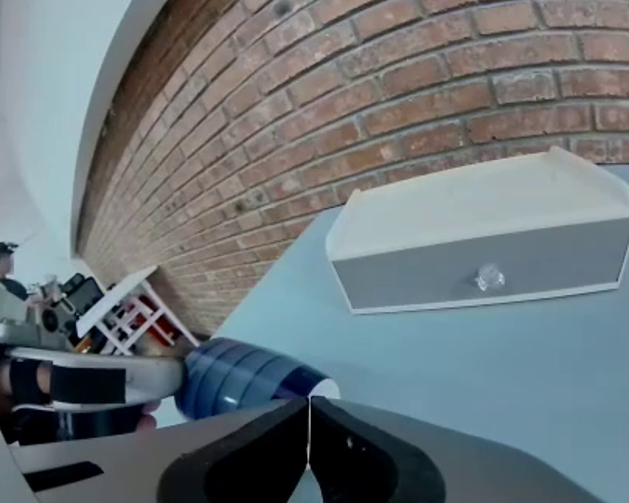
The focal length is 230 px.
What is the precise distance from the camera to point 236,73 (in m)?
0.467

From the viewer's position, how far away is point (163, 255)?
1141 mm

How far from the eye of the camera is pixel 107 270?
2.105 metres

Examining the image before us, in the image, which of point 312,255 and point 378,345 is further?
point 312,255

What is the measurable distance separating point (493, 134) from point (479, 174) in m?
0.242

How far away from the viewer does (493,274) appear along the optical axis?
144 mm

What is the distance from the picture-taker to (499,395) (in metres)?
0.105

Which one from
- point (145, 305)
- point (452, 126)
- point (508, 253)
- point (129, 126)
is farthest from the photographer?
point (145, 305)

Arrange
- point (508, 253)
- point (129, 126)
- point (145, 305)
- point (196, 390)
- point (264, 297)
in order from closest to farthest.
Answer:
point (196, 390)
point (508, 253)
point (264, 297)
point (129, 126)
point (145, 305)

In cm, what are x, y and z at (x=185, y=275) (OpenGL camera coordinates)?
(-69.4, -11.7, -115.8)

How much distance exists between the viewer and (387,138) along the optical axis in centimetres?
43.0

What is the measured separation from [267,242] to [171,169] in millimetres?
439

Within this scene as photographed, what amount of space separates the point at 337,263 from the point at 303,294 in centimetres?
11.7

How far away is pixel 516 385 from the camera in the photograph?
0.103 m

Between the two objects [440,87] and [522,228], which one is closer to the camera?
[522,228]

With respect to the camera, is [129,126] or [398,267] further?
[129,126]

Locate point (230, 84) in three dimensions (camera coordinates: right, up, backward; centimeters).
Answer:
(-19.3, 40.1, -48.9)

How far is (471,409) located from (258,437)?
0.414 feet

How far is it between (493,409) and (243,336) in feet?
0.857

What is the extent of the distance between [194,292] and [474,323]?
53.34 inches

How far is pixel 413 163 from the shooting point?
43.3cm

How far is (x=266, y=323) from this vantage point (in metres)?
0.275

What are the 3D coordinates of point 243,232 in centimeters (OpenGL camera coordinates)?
(-23.5, 6.7, -75.8)
